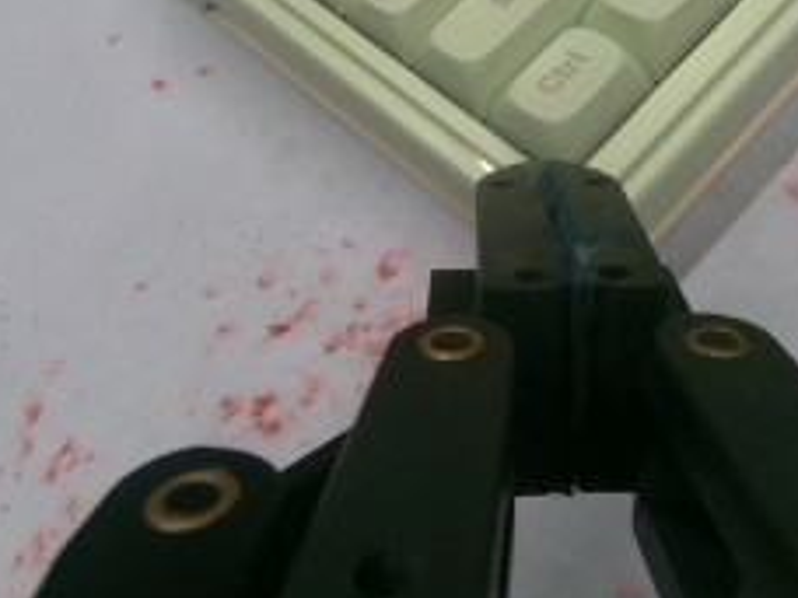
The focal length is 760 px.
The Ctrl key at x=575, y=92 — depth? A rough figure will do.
119 millimetres
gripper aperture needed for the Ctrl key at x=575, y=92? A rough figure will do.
22 millimetres
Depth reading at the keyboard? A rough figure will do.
123 millimetres
